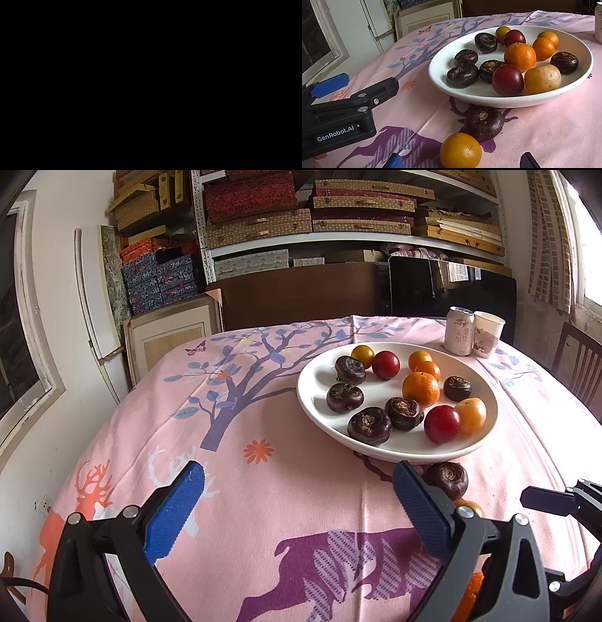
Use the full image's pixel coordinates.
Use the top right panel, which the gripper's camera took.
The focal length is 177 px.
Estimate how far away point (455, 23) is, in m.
0.563
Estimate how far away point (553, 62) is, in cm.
22.2
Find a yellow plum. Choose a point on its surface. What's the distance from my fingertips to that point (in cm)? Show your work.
Where the fingertips would meet: pixel (464, 156), depth ≈ 12.9 cm
Yellow plum: pixel (460, 152), depth ≈ 14.6 cm
Ahead = object depth - fingertip depth = 14.6 - 12.9 = 1.7 cm
Right of the fingertips ≈ -0.3 cm
Down from the fingertips ≈ 0.1 cm
Total distance = √(ahead² + right² + down²) = √(1.7² + (-0.3)² + 0.1²) = 1.7 cm
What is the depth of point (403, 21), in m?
1.316
